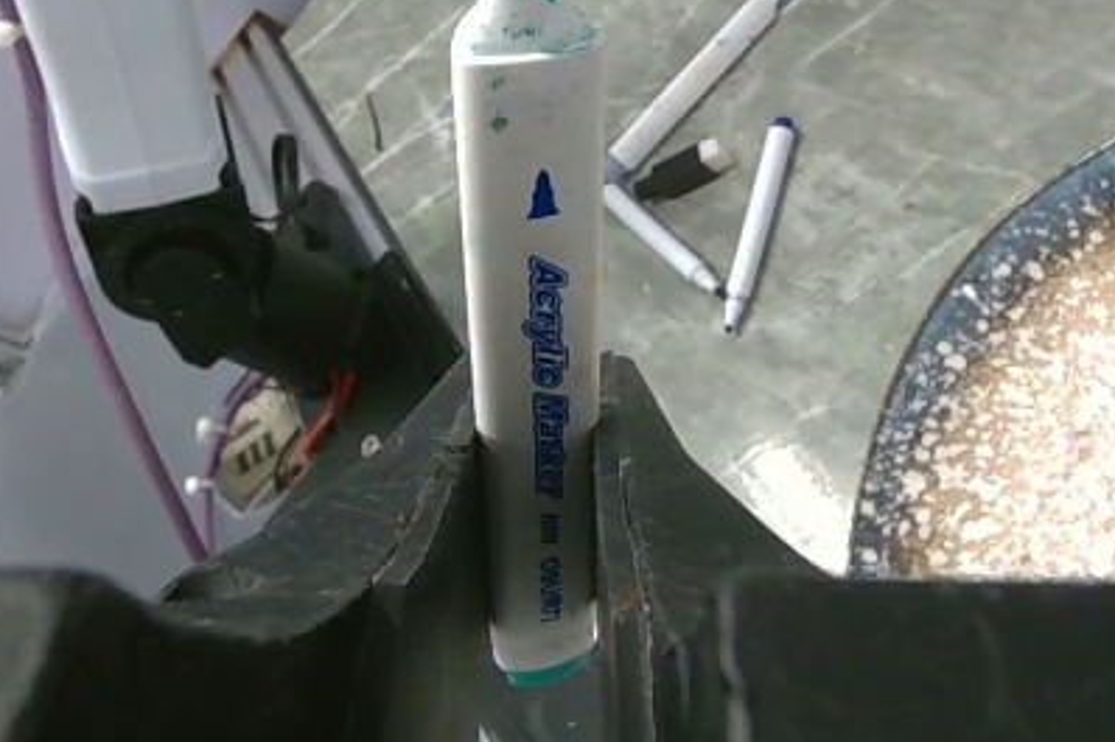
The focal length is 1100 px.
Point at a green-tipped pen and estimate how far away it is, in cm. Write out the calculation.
Pixel: (528, 256)
Edges: (463, 226), (600, 226)
Size in the image = 600 - 463 = 137 px
Physical size ≈ 1.3 cm
Distance from the camera = focal length × physical size / size in the image = 1100 × 1.3 / 137 = 10.4 cm
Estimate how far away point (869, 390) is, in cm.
35.8
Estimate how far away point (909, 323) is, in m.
0.358
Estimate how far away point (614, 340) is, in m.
0.435
